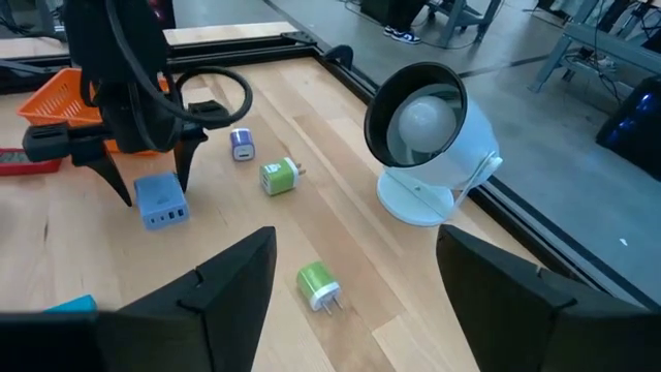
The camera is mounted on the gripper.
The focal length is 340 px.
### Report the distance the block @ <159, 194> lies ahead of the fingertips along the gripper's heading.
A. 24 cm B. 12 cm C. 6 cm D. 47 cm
A. 24 cm

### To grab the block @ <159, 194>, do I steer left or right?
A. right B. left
B. left

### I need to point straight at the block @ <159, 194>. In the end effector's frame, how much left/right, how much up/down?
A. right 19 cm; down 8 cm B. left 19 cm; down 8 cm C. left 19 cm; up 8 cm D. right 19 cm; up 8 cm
B. left 19 cm; down 8 cm

